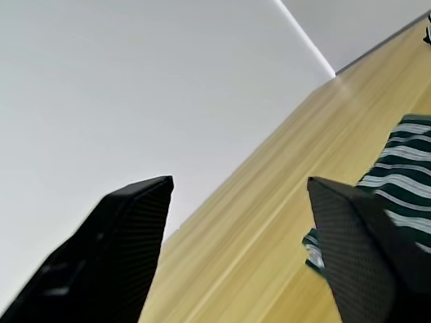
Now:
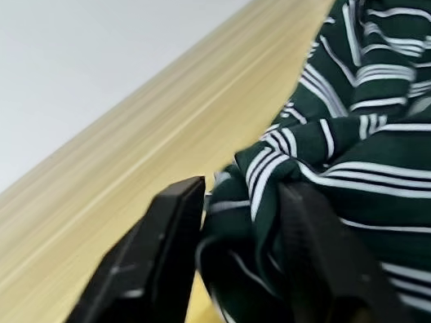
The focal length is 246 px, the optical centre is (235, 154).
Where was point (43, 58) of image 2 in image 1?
hidden
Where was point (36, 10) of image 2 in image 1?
[151, 150]
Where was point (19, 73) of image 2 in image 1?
hidden
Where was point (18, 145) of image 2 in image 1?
hidden
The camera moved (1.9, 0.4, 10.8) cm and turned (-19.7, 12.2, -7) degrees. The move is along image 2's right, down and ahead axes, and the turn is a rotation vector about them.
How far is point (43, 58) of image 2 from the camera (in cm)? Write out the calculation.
Match in image 1: hidden, so can't triangulate
Depth ~ 44.5 cm
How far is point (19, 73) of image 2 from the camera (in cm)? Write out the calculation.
Match in image 1: hidden, so can't triangulate
Depth ~ 43.1 cm
